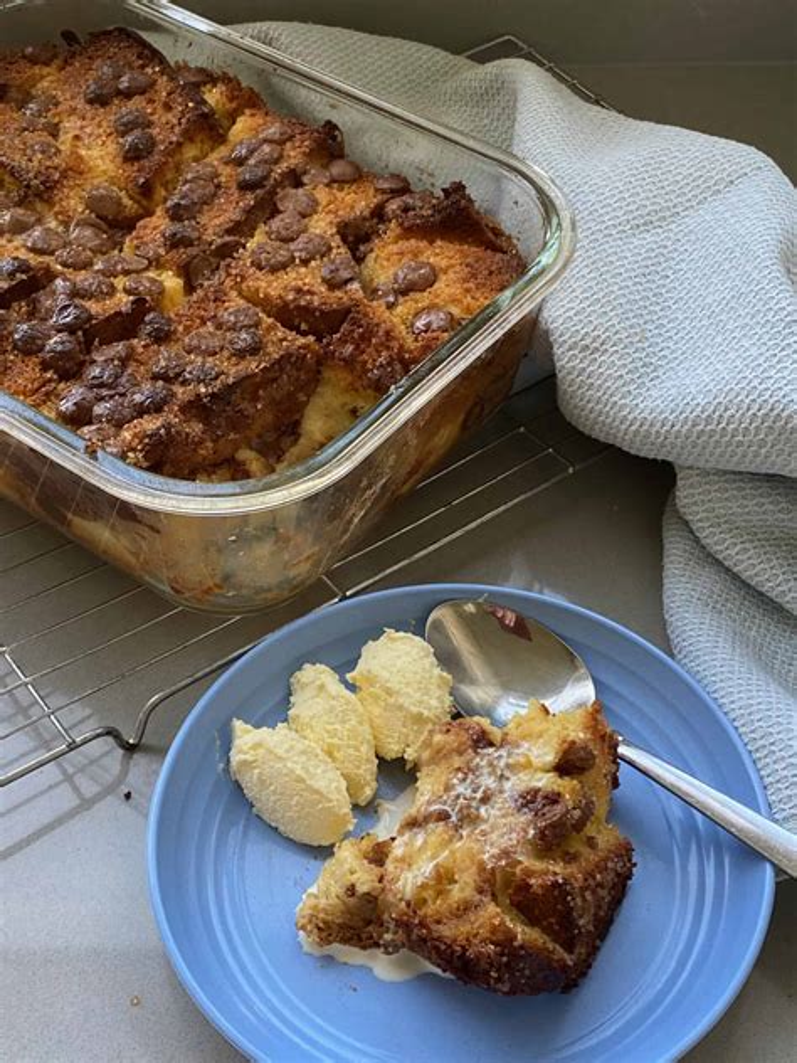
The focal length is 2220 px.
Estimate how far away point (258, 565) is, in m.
0.81
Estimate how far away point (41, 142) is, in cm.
93.2
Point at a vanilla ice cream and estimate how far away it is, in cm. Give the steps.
Location: (401, 692)
Edges: (394, 631), (409, 762)
Size in pixels = √((409 - 394)² + (762 - 631)²) = 132 px
Physical size ≈ 4.7 cm
Distance = focal length × physical size / size in pixels = 2220 × 4.7 / 132 = 79.0 cm
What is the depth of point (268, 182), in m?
0.91
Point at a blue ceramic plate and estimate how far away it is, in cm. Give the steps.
Location: (431, 1013)
Edges: (153, 872), (769, 877)
Size in pixels = √((769 - 153)² + (877 - 872)²) = 616 px
Physical size ≈ 20.7 cm
Distance = focal length × physical size / size in pixels = 2220 × 20.7 / 616 = 74.6 cm
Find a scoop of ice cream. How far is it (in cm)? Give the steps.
Location: (335, 727)
Edges: (301, 668), (372, 796)
Size in pixels = √((372 - 301)² + (796 - 668)²) = 146 px
Physical size ≈ 5.1 cm
Distance = focal length × physical size / size in pixels = 2220 × 5.1 / 146 = 77.5 cm
